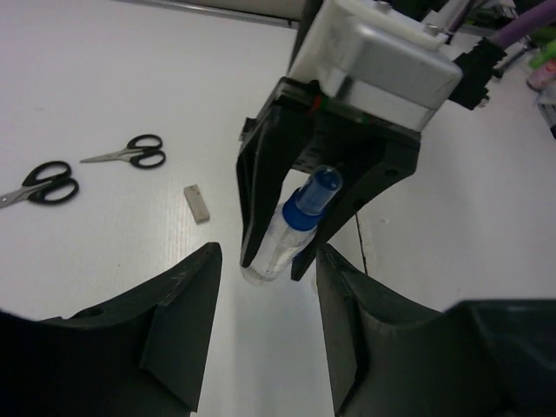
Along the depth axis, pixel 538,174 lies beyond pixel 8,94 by 19.4 centimeters.
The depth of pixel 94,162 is 48.2 centimeters.
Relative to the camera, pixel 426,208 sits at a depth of 58.3 centimeters.
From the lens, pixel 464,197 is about 61.4 centimeters away.
